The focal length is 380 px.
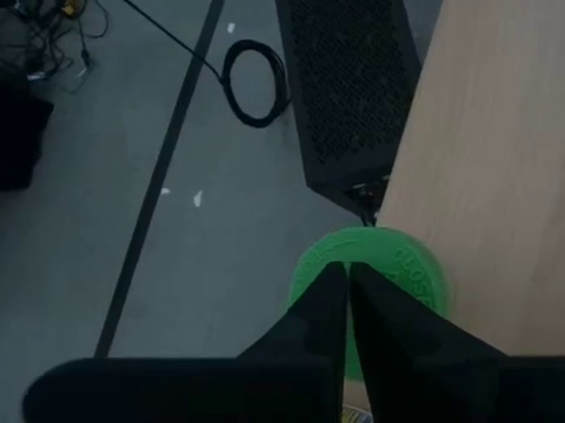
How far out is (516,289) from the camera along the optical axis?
162 millimetres

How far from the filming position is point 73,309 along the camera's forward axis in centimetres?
160.6

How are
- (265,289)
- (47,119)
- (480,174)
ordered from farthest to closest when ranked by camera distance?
(47,119) > (265,289) > (480,174)

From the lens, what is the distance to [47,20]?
2.010m

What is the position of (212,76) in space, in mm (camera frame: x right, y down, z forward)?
(-267, -520, 1499)

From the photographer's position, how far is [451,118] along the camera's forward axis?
18.6cm

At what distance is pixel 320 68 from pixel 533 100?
58.1 cm

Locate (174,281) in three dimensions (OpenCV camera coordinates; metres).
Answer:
(-0.384, 0.253, 1.403)

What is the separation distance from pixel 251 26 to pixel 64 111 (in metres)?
0.997

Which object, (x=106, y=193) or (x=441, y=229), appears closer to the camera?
(x=441, y=229)

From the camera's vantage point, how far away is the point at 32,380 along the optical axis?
5.389ft

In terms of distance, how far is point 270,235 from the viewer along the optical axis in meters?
1.262

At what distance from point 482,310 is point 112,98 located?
1.847 m

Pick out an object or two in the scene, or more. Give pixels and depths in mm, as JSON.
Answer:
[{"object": "bottle", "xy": [414, 273], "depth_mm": 101}]

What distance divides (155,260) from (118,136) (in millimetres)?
582

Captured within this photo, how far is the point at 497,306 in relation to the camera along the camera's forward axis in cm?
16.5

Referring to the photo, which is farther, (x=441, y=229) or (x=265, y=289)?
(x=265, y=289)

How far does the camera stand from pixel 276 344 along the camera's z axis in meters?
0.062
